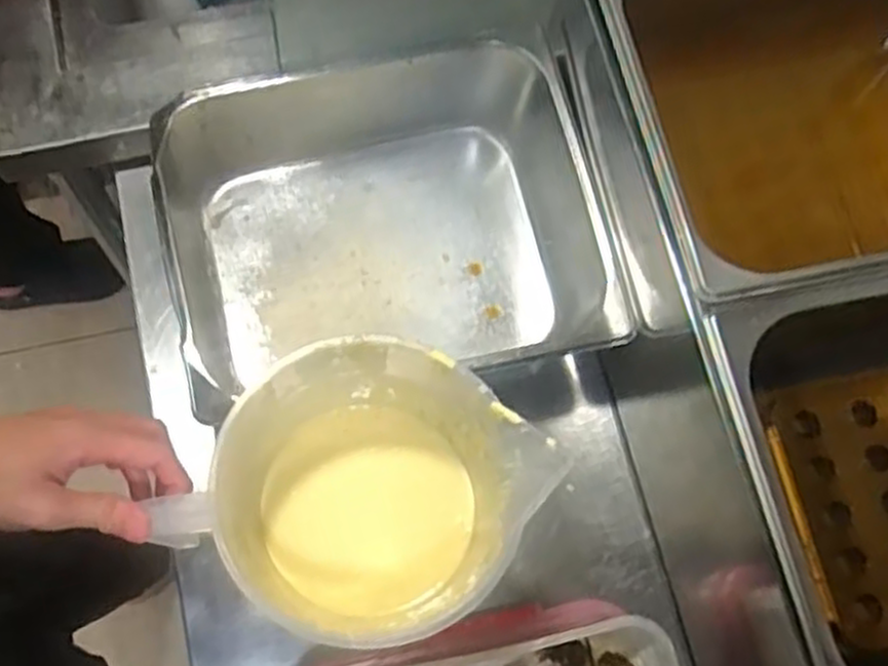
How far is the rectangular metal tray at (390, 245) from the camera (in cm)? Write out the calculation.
Endpoints: (168, 266), (591, 178)
Real size ≈ 34.5 cm
Apparent size = √((591 − 168)² + (266 − 178)²) = 432 px
Focal length ≈ 810 px
Depth = focal length × real size ÷ apparent size = 810 × 34.5 ÷ 432 = 64.7 cm
